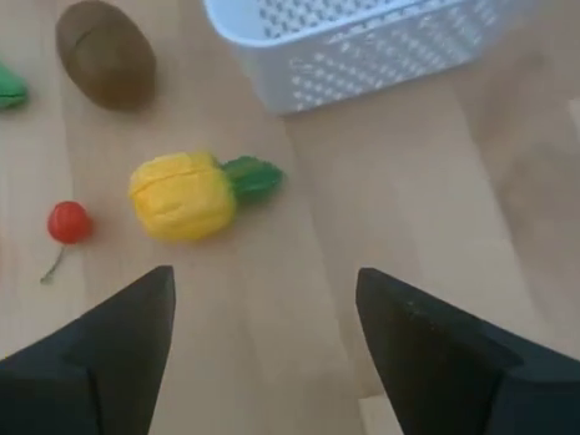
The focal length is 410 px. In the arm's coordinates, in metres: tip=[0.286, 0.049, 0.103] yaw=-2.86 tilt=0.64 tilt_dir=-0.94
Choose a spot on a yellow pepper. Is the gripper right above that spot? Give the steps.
Yellow pepper: pixel (191, 196)
Spot straight below the gripper: (307, 306)
Gap right in the picture: about -0.052 m
Gap up in the picture: about 0.053 m
Picture right, in the arm's axes = (cos(yaw), sin(yaw)) = (cos(-2.86), sin(-2.86)) = (-0.961, -0.278)
Picture up, in the arm's axes = (-sin(yaw), cos(yaw)) = (0.278, -0.961)
Move = gap right * picture right + gap up * picture up = -0.052 * (-0.961, -0.278) + 0.053 * (0.278, -0.961) = (0.065, -0.036) m
Target = tip + move = (0.286, 0.049) + (0.065, -0.036) = (0.351, 0.013) m
Length of the move = sqrt(0.065^2 + (-0.036)^2) = 0.074 m
Lined up (within 0.02 m)? 0.074 >= 0.02, so no
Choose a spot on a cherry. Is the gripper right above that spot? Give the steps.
Cherry: pixel (69, 222)
Spot straight below the gripper: (307, 306)
Gap right in the picture: about -0.137 m
Gap up in the picture: about 0.049 m
Picture right, in the arm's axes = (cos(yaw), sin(yaw)) = (cos(-2.86), sin(-2.86)) = (-0.961, -0.278)
Picture up, in the arm's axes = (-sin(yaw), cos(yaw)) = (0.278, -0.961)
Move = gap right * picture right + gap up * picture up = -0.137 * (-0.961, -0.278) + 0.049 * (0.278, -0.961) = (0.145, -0.009) m
Target = tip + move = (0.286, 0.049) + (0.145, -0.009) = (0.431, 0.040) m
Length of the move = sqrt(0.145^2 + (-0.009)^2) = 0.145 m
Lined up (within 0.02 m)? 0.145 >= 0.02, so no
